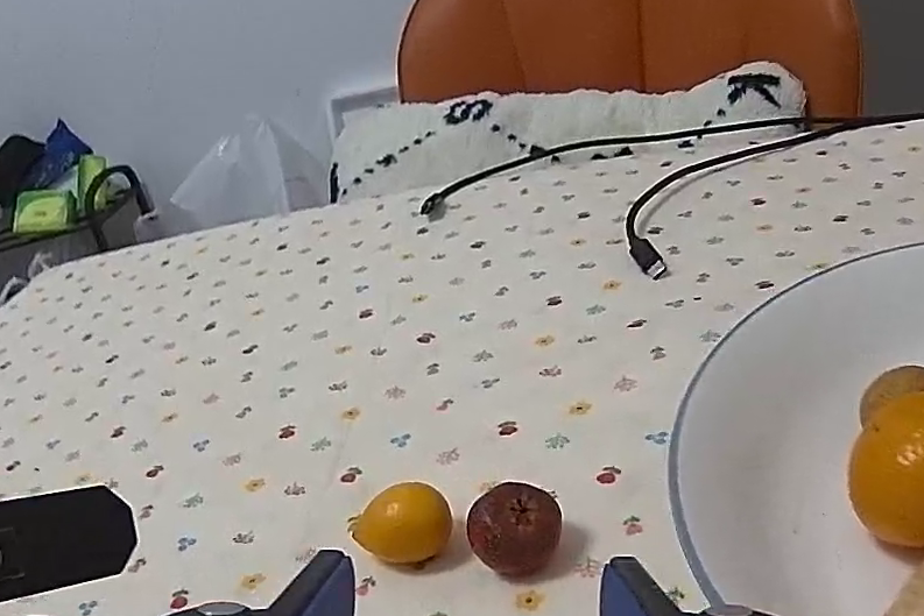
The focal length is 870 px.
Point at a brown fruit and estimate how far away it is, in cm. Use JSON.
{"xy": [510, 528], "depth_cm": 23.4}
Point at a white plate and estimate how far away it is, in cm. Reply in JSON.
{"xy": [770, 528], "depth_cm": 21.3}
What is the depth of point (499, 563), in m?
0.236
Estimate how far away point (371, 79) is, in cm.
172.4
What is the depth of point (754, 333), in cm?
25.0
